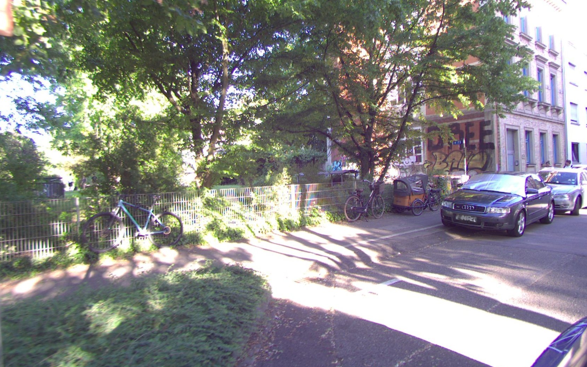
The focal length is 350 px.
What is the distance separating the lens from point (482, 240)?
795 cm

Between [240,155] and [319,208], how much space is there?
9.78 ft

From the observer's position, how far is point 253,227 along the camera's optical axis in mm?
8371

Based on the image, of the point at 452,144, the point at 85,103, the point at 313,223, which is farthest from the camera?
the point at 85,103

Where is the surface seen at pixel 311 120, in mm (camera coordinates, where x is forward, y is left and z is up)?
(13008, -644, 2270)

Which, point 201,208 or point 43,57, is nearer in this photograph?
point 43,57

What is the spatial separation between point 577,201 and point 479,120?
7.28 m

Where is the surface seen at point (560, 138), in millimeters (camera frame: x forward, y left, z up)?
(23075, -17080, 2820)

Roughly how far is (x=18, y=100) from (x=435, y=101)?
1685cm

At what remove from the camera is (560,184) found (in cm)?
1158

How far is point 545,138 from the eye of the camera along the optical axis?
21.6 meters

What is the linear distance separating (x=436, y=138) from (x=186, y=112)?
14.7m

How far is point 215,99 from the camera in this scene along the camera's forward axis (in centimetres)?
1038

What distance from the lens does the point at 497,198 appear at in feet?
27.2

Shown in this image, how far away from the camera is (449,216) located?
348 inches

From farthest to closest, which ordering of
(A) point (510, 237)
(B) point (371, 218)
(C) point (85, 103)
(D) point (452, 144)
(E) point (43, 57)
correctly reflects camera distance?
(C) point (85, 103)
(D) point (452, 144)
(B) point (371, 218)
(A) point (510, 237)
(E) point (43, 57)

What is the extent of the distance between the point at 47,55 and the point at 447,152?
1916 centimetres

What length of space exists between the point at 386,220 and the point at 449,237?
2.24 m

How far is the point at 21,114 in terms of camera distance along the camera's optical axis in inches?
546

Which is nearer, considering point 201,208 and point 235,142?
point 201,208

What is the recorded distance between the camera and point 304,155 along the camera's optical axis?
88.5 ft

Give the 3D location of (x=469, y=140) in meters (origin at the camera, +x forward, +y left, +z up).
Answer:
(18.10, -8.91, 2.13)
